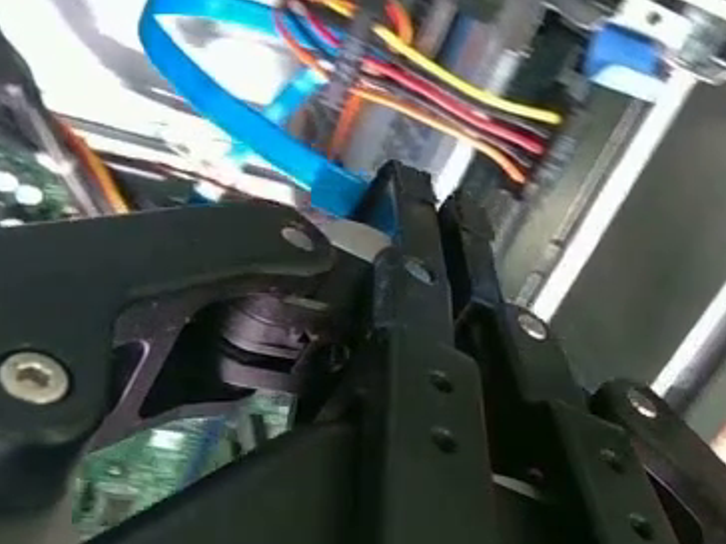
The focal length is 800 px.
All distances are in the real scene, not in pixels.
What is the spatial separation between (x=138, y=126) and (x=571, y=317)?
0.18 m

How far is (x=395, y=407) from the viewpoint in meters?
0.08

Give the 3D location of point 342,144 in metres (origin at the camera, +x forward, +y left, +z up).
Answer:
(0.256, 0.007, 0.041)

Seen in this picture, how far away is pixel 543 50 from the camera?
0.575 ft

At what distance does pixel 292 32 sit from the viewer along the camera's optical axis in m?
0.18

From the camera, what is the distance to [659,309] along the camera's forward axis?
0.23m

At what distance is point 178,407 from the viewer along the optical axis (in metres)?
0.10

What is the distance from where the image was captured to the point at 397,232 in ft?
0.43

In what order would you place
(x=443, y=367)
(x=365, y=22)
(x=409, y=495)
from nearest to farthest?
(x=409, y=495) → (x=443, y=367) → (x=365, y=22)

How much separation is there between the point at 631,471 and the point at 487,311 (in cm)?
4.2

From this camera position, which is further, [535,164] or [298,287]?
[535,164]

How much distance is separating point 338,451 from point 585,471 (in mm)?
28

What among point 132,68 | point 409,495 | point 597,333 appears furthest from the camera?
point 132,68

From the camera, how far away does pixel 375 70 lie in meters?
0.17

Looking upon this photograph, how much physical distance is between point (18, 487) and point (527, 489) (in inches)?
2.19

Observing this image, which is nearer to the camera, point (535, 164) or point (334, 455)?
point (334, 455)

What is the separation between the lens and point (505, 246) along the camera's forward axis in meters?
0.19

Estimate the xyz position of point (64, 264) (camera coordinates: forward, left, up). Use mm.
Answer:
(84, 32, 1)

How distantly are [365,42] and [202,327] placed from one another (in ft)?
0.27

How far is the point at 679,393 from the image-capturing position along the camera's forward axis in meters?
0.21

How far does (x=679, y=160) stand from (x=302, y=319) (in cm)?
18.1

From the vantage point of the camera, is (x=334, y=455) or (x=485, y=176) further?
(x=485, y=176)

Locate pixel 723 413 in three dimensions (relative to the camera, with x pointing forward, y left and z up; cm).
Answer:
(21.6, -9.9, -3.9)
